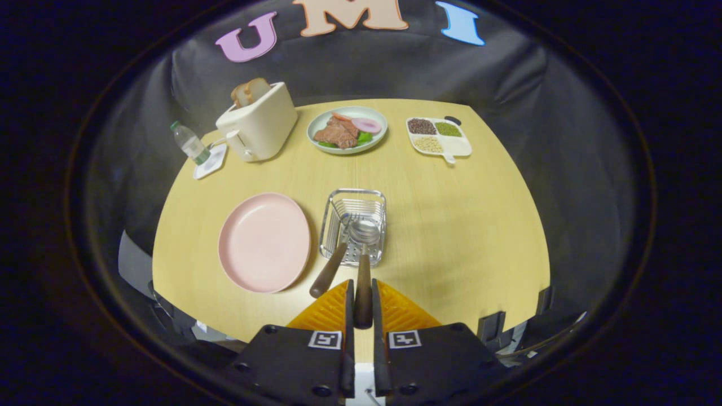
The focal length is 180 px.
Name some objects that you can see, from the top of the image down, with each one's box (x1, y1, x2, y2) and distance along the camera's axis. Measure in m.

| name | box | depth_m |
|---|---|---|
| white toaster | [216, 82, 298, 162] | 0.324 |
| light green plate | [307, 106, 388, 155] | 0.455 |
| white divided tray | [406, 117, 472, 165] | 0.392 |
| cooked meat | [314, 117, 358, 149] | 0.384 |
| pink onion slice | [351, 118, 382, 134] | 0.436 |
| metal wire basket | [319, 188, 386, 267] | 0.275 |
| pink plate | [218, 193, 310, 293] | 0.316 |

